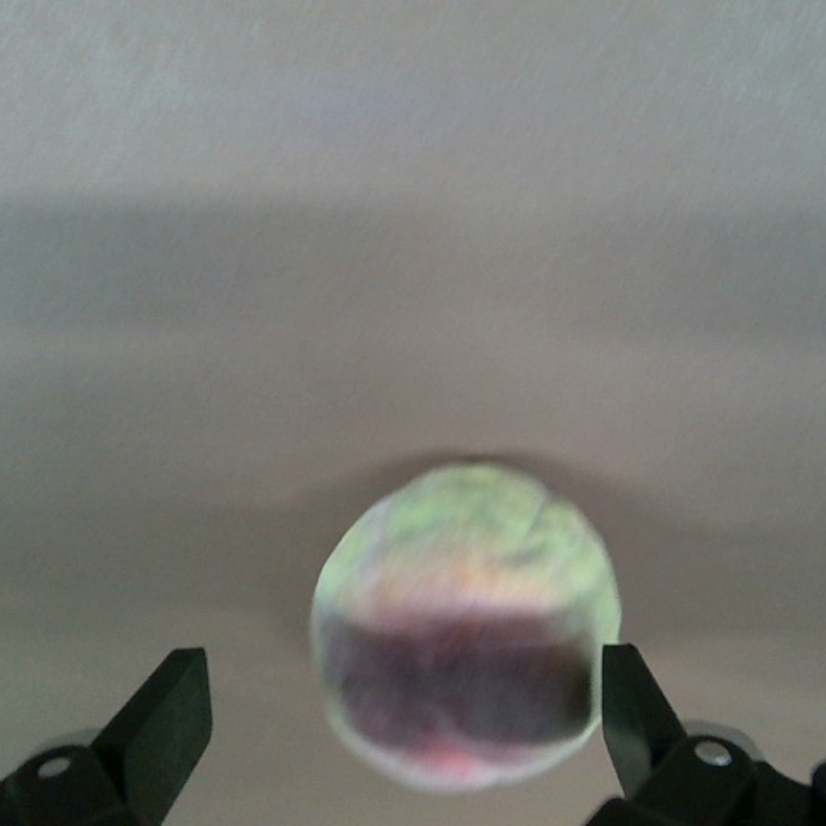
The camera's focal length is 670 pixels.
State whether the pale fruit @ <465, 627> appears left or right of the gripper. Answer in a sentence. In the photo, the pale fruit @ <465, 627> is found to the right of the gripper.
